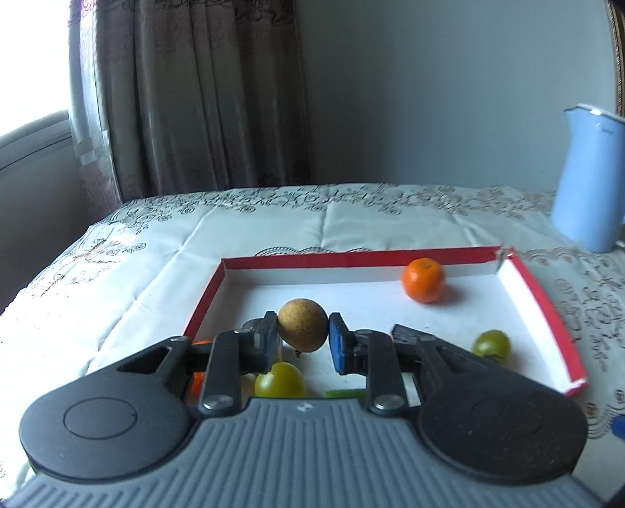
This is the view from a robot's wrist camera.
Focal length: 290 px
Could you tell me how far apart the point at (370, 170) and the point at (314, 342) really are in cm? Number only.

111.2

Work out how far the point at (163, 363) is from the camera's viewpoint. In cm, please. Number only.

7.6

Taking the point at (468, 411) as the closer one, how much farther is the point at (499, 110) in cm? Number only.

71.0

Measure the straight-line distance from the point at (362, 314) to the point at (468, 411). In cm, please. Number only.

20.9

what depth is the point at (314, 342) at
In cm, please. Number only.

13.0

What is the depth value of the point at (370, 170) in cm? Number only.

114.6

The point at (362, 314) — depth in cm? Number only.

25.8

